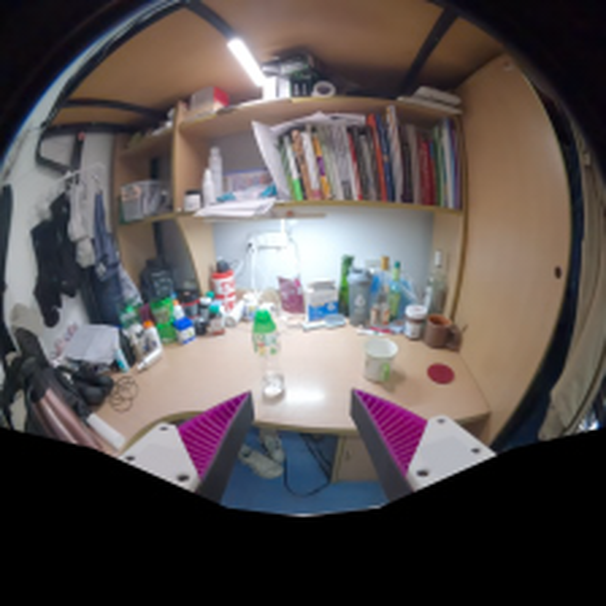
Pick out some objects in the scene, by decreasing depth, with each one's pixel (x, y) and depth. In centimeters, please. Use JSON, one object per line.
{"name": "blue and white box", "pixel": [320, 296], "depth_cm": 91.9}
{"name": "clear plastic bottle", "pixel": [215, 163], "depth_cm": 73.6}
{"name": "clear plastic bin", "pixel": [139, 198], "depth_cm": 69.9}
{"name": "brown mug", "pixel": [439, 331], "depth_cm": 69.3}
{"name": "book", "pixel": [325, 139], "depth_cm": 61.2}
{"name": "red round coaster", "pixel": [439, 374], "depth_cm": 60.2}
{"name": "book", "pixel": [374, 142], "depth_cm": 57.8}
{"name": "book", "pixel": [396, 155], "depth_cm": 55.8}
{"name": "clear plastic bottle", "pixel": [266, 342], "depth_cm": 51.6}

